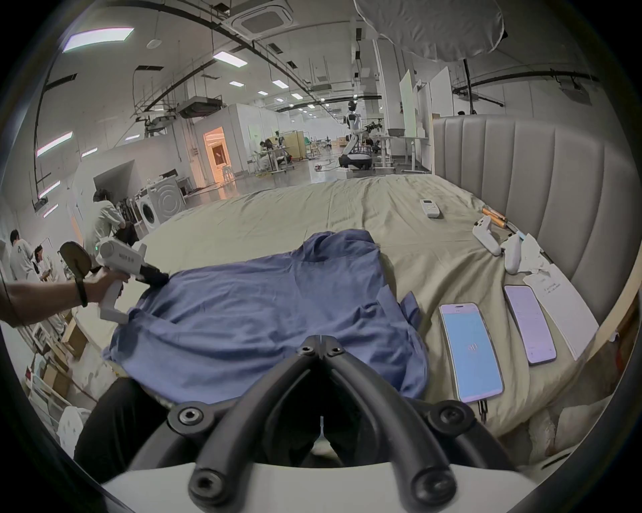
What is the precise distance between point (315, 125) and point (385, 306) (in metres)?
8.005

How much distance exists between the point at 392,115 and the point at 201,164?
24.404 feet

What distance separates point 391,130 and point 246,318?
13.045ft

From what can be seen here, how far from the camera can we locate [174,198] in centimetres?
226.8

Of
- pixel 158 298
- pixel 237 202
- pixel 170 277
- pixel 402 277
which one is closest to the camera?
pixel 402 277

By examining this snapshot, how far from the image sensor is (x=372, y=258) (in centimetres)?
35.0

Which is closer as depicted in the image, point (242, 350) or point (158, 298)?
point (242, 350)

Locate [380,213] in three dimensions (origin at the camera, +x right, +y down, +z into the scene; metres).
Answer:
(0.184, -0.136, 0.565)

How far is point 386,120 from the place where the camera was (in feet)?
15.130

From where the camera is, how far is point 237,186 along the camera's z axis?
5022 millimetres

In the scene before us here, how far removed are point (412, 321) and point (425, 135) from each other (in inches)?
158.16

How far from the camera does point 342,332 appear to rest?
236 millimetres

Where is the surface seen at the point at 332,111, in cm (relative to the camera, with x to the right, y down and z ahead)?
(42.5, -564.0, 597.2)

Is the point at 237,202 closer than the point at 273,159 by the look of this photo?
Yes

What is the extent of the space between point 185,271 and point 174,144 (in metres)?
8.808

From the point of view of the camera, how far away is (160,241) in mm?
739

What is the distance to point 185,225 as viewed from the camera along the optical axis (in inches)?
33.73

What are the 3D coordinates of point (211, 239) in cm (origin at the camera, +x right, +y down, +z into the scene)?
(-39.4, -6.3, 61.0)

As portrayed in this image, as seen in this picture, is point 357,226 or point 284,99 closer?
point 357,226

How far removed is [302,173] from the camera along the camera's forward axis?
457.0 centimetres

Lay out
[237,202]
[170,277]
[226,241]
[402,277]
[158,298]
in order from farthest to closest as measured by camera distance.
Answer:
[237,202], [226,241], [170,277], [158,298], [402,277]

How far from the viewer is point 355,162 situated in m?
3.618

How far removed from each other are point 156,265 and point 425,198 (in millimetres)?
1022
